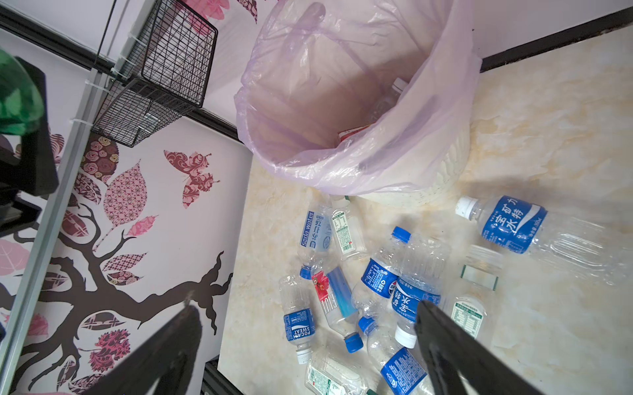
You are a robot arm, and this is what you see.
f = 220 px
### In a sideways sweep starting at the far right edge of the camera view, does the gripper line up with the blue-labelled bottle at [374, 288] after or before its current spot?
Before.

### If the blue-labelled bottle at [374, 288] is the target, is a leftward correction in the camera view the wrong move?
Yes.

